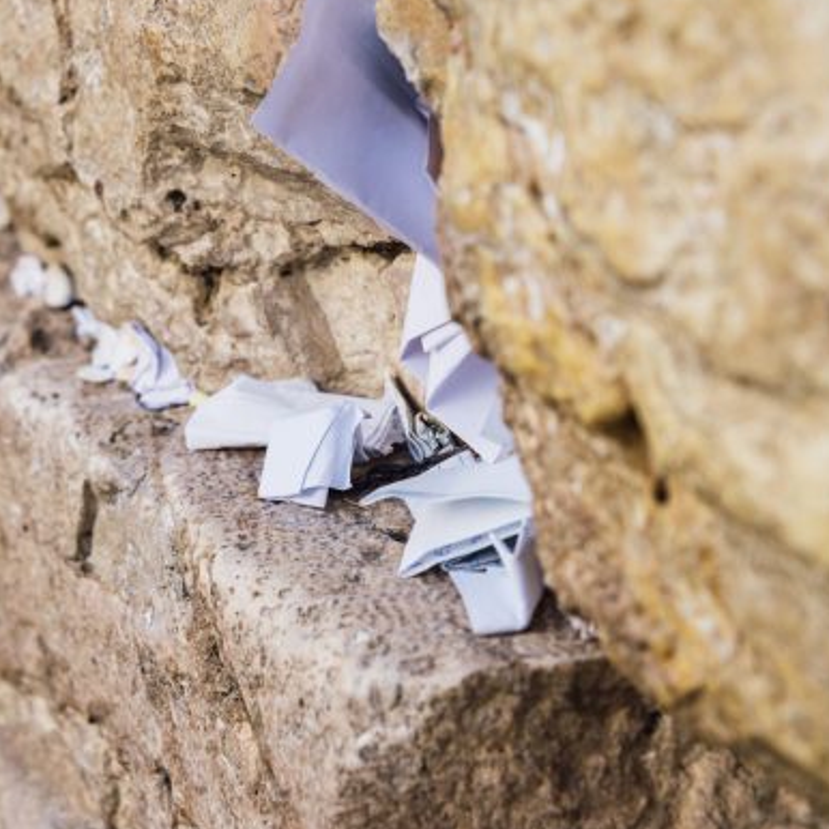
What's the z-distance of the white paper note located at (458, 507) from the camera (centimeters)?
63.5
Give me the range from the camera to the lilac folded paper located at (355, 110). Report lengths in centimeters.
64.0
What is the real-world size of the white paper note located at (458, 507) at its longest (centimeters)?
4.9
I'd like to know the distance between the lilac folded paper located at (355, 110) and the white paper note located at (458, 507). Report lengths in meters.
0.124
